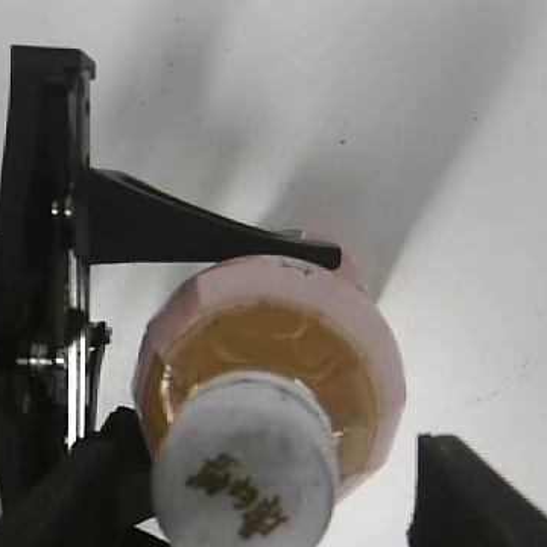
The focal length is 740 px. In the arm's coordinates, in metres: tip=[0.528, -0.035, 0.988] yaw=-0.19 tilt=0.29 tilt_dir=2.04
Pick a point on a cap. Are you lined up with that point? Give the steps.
Cap: pixel (242, 474)
Going straight down, the gripper lands at: (266, 493)
Gap right in the image ≈ -0.001 m
Gap up in the image ≈ 0.007 m
Image right, in the arm's axes = (cos(yaw), sin(yaw)) = (cos(-0.19), sin(-0.19)) = (0.982, -0.189)
Image up, in the arm's axes = (-sin(yaw), cos(yaw)) = (0.189, 0.982)
Move = gap right * image right + gap up * image up = -0.001 * (0.982, -0.189) + 0.007 * (0.189, 0.982) = (0.000, 0.007) m
Goal = tip + move = (0.528, -0.035) + (0.000, 0.007) = (0.528, -0.028) m
Length of the move = sqrt(0.000^2 + 0.007^2) = 0.007 m
Lined up (within 0.02 m)? 0.007 < 0.02, so yes
